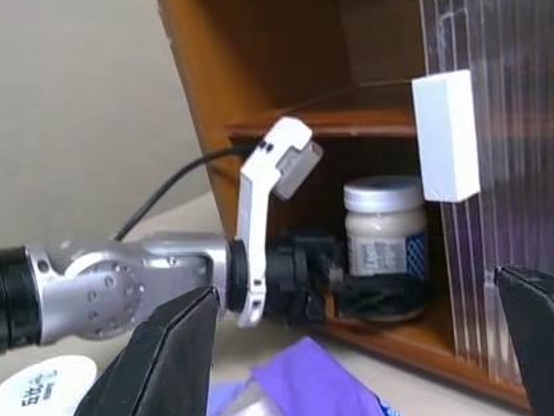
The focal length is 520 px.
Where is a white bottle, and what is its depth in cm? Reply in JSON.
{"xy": [384, 223], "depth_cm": 32.6}
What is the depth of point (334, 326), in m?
0.36
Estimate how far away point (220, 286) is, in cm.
31.4
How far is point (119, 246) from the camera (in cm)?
29.6
